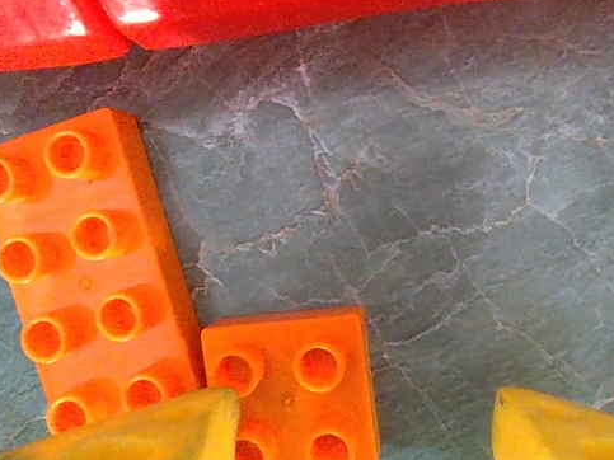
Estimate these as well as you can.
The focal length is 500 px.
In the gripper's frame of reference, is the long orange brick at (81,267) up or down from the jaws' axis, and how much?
2.2cm up
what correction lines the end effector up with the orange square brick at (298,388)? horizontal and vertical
1.4cm left / 0.1cm up
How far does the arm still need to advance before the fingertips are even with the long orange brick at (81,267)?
1.6cm
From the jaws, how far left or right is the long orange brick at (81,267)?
5.7cm left
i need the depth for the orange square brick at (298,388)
9.7cm
